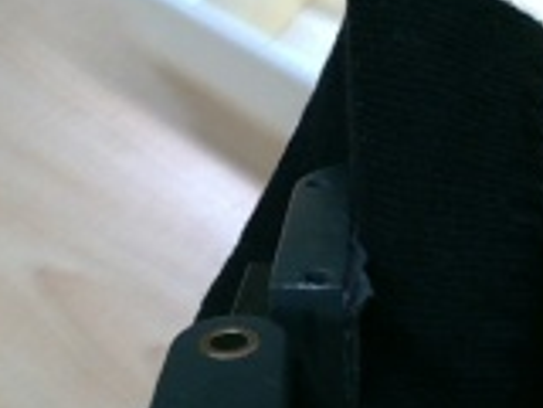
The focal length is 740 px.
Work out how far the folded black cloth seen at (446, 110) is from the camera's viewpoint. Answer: About 8.2 cm from the camera.
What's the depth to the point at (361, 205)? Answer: 8.5 cm or so.
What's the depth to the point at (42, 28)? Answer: Around 33.9 cm.
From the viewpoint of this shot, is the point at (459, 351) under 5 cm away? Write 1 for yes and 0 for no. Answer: 0
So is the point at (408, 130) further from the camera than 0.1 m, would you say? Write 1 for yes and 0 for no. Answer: 0
